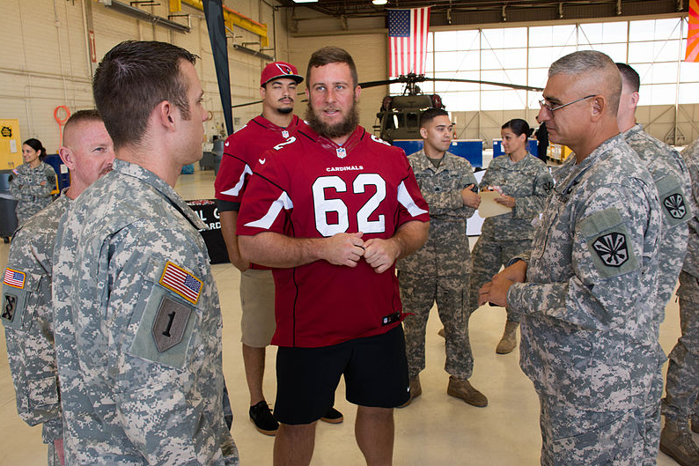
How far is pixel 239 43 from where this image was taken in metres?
18.7

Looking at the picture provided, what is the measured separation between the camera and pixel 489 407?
123 inches

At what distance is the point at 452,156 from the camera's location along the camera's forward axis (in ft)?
11.1

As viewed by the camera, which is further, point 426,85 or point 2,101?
point 426,85

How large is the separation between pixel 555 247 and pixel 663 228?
2.44 feet

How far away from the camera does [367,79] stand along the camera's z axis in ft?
74.9

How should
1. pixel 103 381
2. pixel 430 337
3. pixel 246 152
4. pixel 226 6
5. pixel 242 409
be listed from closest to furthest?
pixel 103 381 < pixel 246 152 < pixel 242 409 < pixel 430 337 < pixel 226 6

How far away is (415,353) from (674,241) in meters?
1.66

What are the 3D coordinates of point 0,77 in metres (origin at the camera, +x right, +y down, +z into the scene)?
(-6.88, -3.07, 9.52)

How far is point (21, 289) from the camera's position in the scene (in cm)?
154

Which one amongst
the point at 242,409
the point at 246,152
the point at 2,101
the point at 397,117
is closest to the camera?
the point at 246,152

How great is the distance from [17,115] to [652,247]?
1182cm

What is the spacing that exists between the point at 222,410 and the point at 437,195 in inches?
89.8

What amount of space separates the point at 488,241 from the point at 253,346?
84.3 inches

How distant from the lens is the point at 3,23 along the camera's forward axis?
9.44m

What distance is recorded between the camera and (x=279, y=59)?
75.3 ft

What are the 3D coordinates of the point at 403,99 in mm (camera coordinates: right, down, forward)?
(1363, -3345, 12130)

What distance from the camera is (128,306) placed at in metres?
0.92

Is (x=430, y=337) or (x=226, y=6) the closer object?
(x=430, y=337)

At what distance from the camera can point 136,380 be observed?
36.0 inches

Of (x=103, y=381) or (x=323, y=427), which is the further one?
(x=323, y=427)

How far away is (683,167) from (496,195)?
44.5 inches

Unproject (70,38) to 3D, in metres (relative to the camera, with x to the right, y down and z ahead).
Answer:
(-6.37, -4.45, 11.04)
